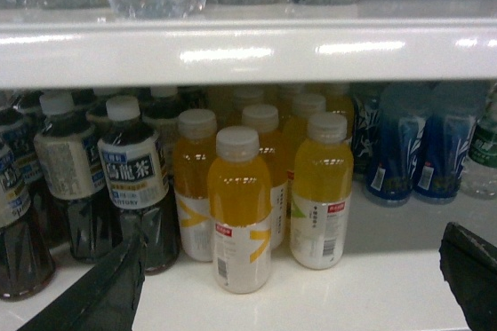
To pick up the yellow juice bottles, how wide is it across? In meters, please.
0.061 metres.
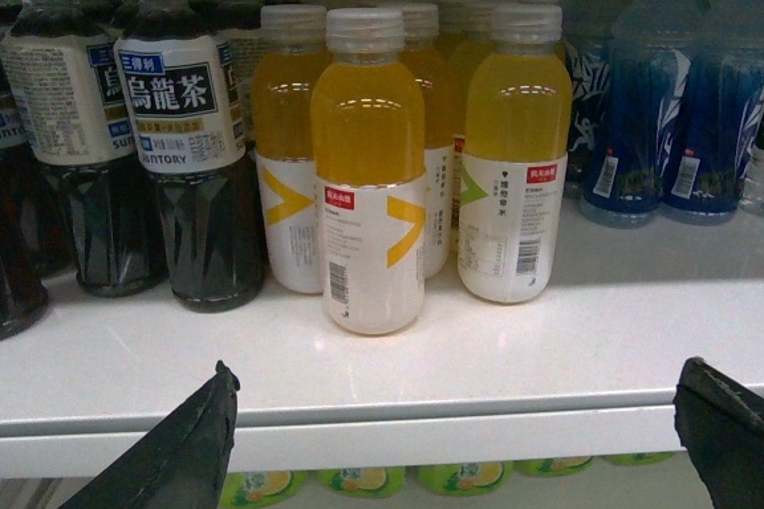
To pick up the yellow drink bottles, how wide is it across? In meters, please.
0.060 metres.
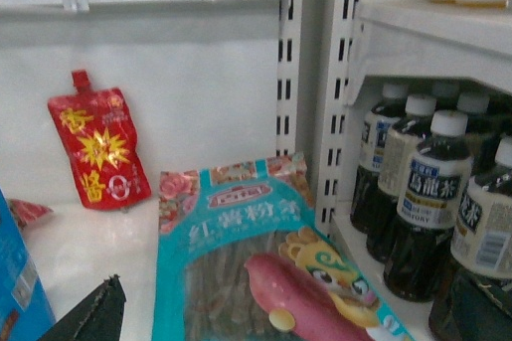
To pick up the red pouch, how wide is it across? In meters, please.
0.091 metres.
